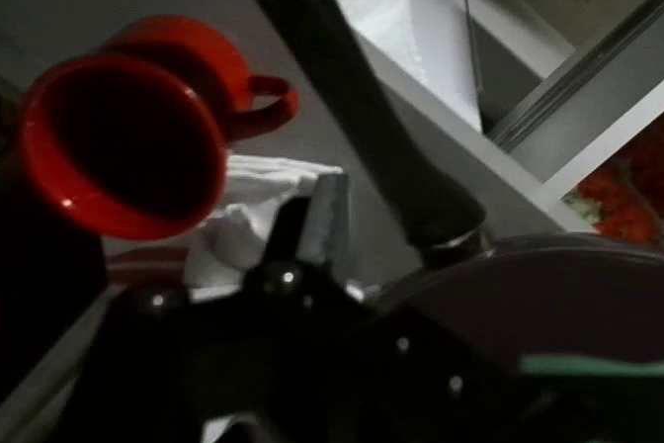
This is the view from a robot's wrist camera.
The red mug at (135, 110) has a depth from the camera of 34.9 cm.
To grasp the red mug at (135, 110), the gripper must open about 10.9 cm.
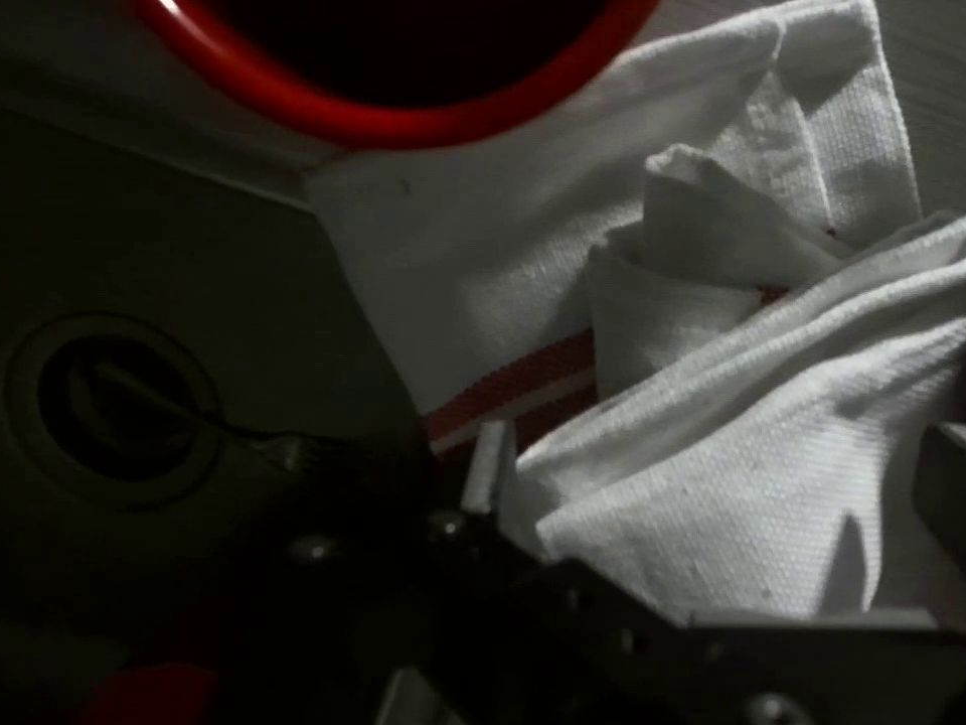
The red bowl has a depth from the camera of 11.3 cm.
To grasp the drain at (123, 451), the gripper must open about 11.2 cm.
